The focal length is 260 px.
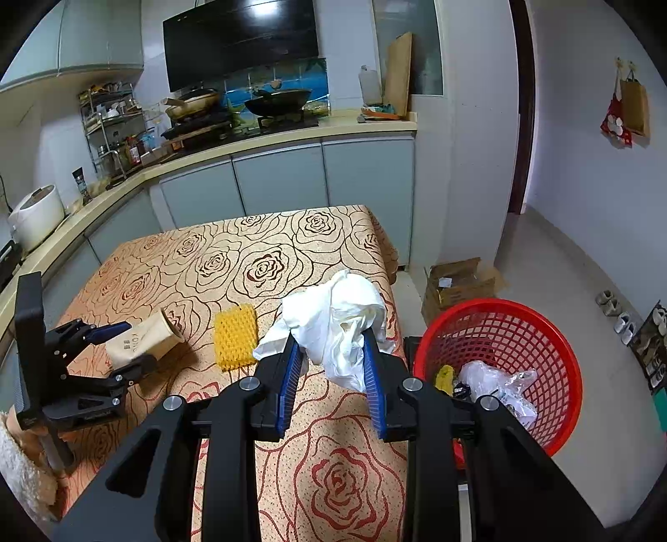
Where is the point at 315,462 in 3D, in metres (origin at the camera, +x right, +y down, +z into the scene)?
(-0.012, 0.145, 0.159)

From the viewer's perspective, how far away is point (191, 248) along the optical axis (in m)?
0.443

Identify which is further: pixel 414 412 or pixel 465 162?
pixel 465 162

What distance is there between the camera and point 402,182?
1034 mm

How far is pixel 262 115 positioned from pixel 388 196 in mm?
704

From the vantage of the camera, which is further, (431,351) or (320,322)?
(431,351)

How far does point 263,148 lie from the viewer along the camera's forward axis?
89.6 cm

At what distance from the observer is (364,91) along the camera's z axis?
1181 mm

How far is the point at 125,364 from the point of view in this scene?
178 millimetres

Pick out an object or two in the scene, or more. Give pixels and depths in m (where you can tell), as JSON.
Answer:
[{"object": "plastic bag", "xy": [496, 380], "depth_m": 0.258}, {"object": "red mesh basket", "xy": [500, 309]}, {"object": "crumpled white tissue", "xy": [337, 317], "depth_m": 0.110}, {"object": "cardboard box", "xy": [458, 284]}]

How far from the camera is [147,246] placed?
0.481 meters

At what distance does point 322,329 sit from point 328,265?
9.64 inches

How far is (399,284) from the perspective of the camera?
1.312 metres

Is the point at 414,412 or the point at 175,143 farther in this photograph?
the point at 175,143

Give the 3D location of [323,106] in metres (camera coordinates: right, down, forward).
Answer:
(-0.046, -0.961, 1.245)

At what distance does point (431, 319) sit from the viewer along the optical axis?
101.2 centimetres

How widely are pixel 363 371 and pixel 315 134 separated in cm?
97.0

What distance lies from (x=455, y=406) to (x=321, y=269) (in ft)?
0.935
